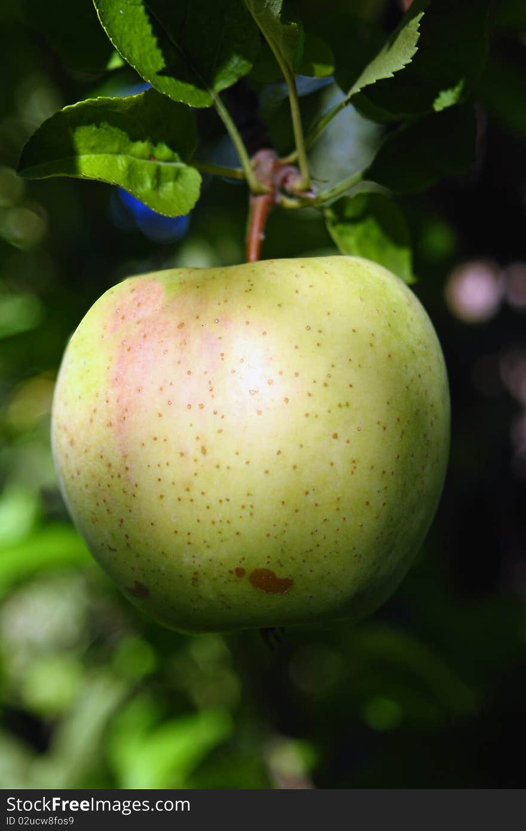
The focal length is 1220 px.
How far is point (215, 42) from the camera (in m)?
0.236
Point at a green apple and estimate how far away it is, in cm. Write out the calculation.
Position in the image: (255, 439)
Opposite edges: (59, 479), (448, 399)
Size in pixels = √((448 - 59)² + (479 - 399)²) = 397 px
Physical size ≈ 7.7 cm
Distance = focal length · physical size / size in pixels = 1220 · 7.7 / 397 = 23.7 cm
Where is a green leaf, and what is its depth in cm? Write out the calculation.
Position in the image: (121, 148)
Opposite edges: (31, 136), (187, 158)
Size in pixels = √((187 - 31)² + (158 - 136)²) = 158 px
Physical size ≈ 3.0 cm
Distance = focal length · physical size / size in pixels = 1220 · 3.0 / 158 = 23.2 cm
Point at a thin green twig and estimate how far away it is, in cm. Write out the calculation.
Position in the image: (238, 147)
Opposite edges: (214, 94), (259, 193)
Size in pixels = √((259 - 214)² + (193 - 94)²) = 109 px
Physical size ≈ 2.2 cm
Distance = focal length · physical size / size in pixels = 1220 · 2.2 / 109 = 24.6 cm
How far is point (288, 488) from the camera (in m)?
0.231
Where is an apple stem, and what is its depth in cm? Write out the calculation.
Position in the image: (268, 200)
Opposite edges: (248, 262), (280, 159)
Size in pixels = √((280 - 248)² + (262 - 159)²) = 108 px
Physical size ≈ 2.3 cm
Distance = focal length · physical size / size in pixels = 1220 · 2.3 / 108 = 26.0 cm
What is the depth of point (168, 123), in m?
0.242
